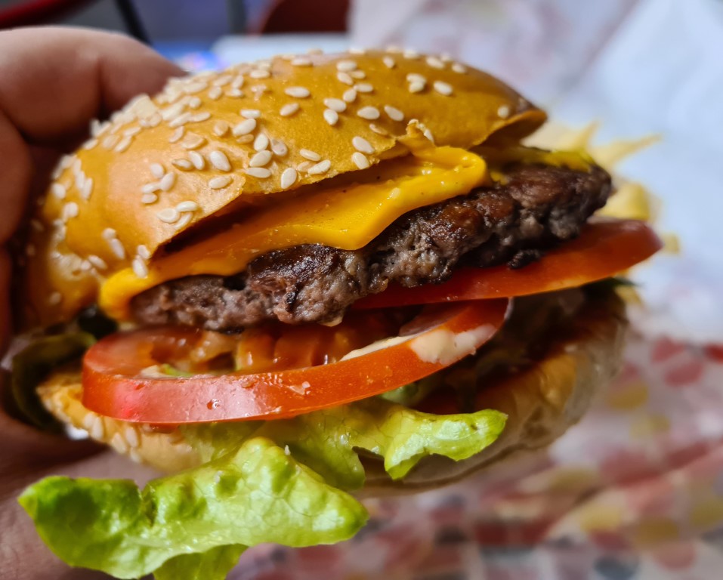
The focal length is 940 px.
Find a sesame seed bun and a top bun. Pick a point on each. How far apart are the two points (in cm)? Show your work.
Sesame seed bun: pixel (514, 396), depth ≈ 17.6 cm
Top bun: pixel (245, 152), depth ≈ 16.4 cm
Offset in the image plane ≈ 6.6 cm
Depth offset = 17.6 − 16.4 = 1.2 cm
Distance = √(offset in the image plane² + depth offset²) = √(6.6² + 1.2²) = 6.7 cm
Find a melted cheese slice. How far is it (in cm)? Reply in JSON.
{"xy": [313, 219], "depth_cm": 16.4}
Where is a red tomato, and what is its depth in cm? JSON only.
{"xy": [276, 387], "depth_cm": 16.0}
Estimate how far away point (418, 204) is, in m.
0.16
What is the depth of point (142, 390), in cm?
16.6
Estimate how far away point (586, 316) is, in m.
0.20
